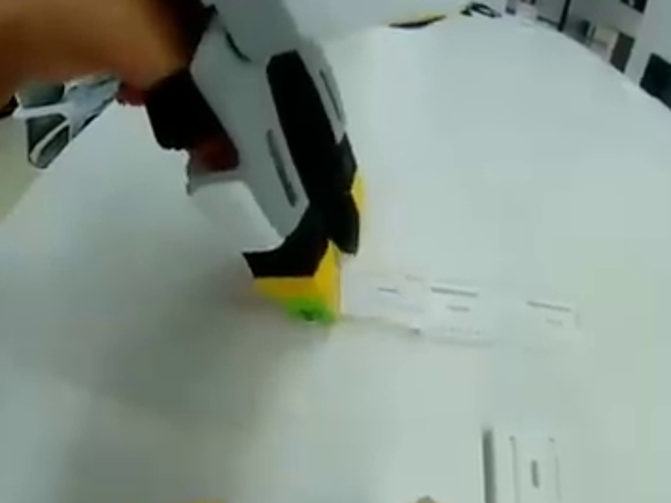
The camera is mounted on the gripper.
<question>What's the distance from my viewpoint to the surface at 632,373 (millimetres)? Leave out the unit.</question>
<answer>183</answer>
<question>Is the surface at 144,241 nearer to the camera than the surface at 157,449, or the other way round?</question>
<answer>surface at 157,449</answer>
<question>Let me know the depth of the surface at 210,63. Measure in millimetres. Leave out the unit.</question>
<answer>93</answer>
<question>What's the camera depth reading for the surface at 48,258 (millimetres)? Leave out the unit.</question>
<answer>207</answer>
